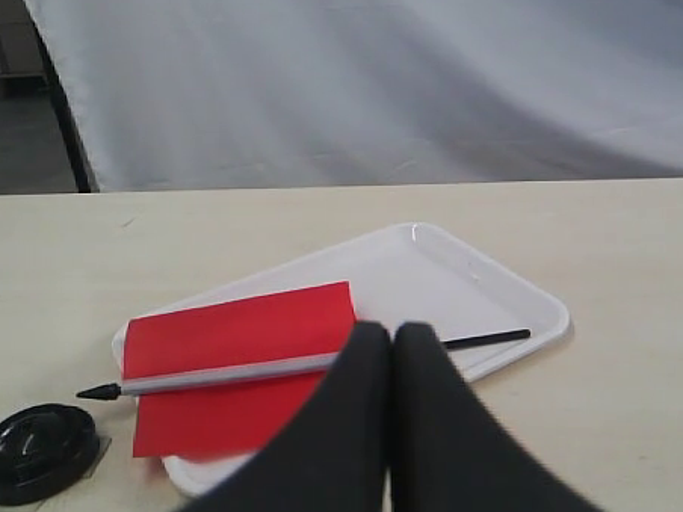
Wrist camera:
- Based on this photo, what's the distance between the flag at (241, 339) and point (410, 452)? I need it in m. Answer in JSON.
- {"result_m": 0.394}
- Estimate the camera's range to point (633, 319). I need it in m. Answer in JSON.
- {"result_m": 0.486}
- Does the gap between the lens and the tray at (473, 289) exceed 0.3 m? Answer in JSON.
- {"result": true}
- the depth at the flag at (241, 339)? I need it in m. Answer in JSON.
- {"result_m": 0.476}
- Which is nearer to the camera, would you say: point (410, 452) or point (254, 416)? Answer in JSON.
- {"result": "point (410, 452)"}
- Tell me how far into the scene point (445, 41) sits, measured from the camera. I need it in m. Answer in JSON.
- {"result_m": 1.128}
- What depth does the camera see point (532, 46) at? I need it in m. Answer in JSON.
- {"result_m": 1.104}
